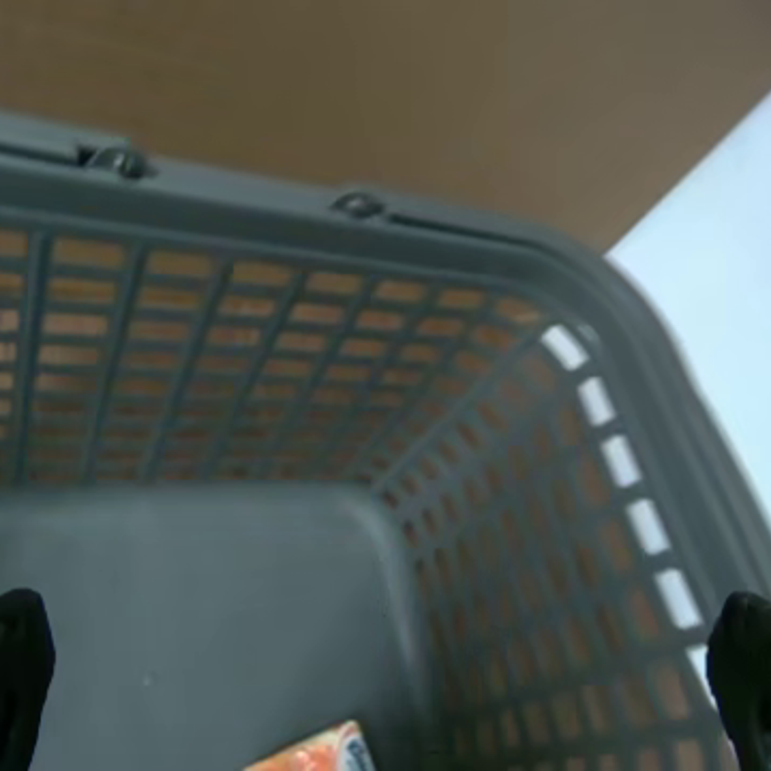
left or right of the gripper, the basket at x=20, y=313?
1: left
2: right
1
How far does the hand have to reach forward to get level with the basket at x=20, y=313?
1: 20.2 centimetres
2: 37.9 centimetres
1
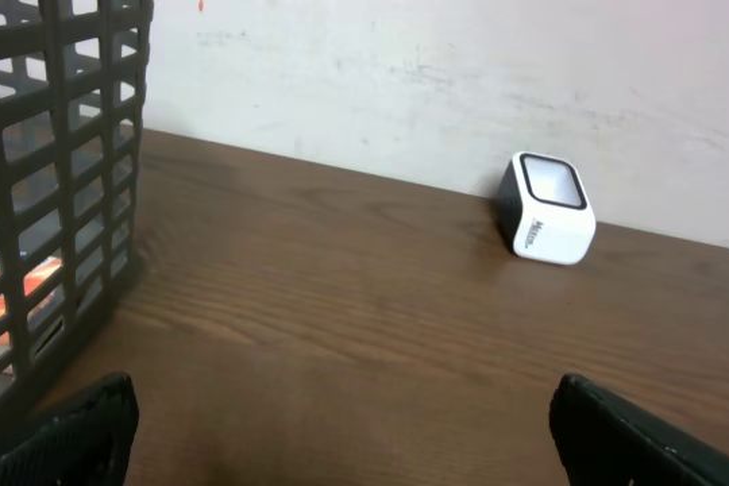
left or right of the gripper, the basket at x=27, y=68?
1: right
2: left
2
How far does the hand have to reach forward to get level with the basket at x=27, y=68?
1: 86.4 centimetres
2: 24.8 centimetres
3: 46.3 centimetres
2
